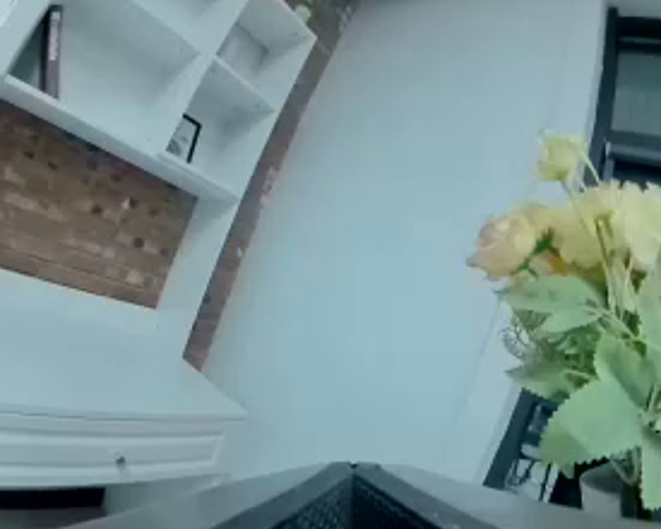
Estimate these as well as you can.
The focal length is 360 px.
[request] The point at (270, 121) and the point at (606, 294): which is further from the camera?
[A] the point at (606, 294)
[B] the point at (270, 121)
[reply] [B]
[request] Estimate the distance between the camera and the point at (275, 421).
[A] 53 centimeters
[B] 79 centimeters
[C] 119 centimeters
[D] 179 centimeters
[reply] [C]
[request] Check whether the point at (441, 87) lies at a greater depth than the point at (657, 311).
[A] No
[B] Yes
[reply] [B]
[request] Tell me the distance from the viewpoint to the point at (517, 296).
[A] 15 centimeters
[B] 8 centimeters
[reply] [A]
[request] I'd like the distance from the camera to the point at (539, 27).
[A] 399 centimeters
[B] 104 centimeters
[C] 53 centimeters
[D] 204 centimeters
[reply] [B]
